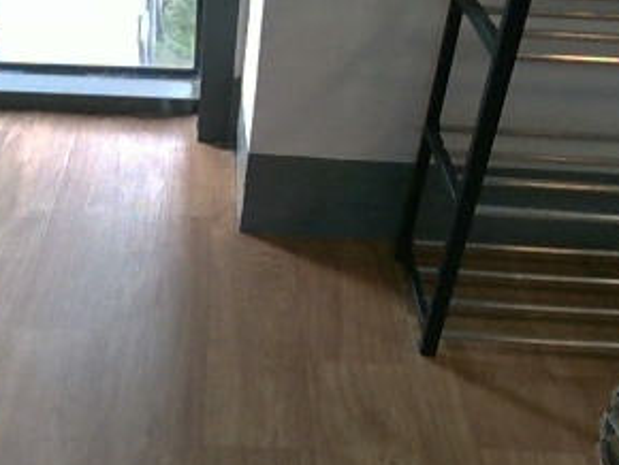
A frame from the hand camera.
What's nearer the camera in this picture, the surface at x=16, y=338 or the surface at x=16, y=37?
surface at x=16, y=338

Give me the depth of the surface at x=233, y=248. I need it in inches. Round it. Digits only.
41

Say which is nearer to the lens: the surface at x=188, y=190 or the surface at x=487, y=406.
surface at x=487, y=406

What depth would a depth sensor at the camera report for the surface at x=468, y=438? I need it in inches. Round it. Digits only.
32

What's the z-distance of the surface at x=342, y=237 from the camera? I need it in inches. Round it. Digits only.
44

